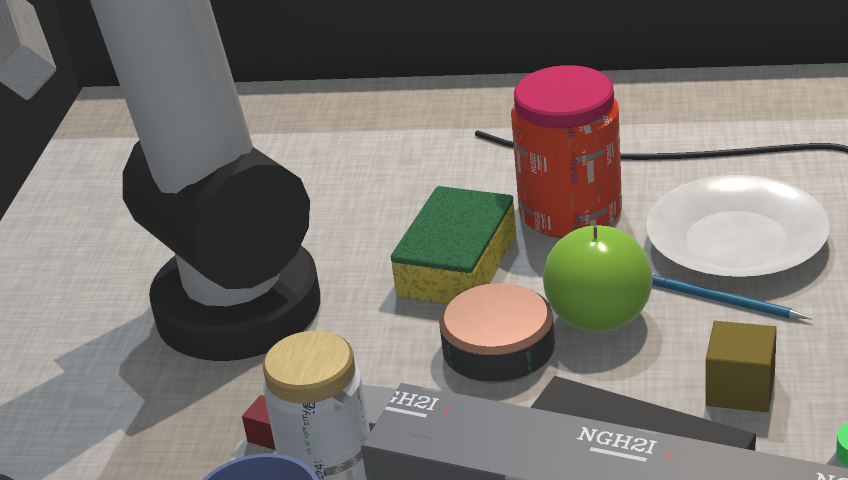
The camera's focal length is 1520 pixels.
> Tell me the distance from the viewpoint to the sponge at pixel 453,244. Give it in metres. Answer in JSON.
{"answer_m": 1.204}
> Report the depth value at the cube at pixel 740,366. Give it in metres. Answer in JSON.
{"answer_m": 1.048}
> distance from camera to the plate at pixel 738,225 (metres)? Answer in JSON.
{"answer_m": 1.248}
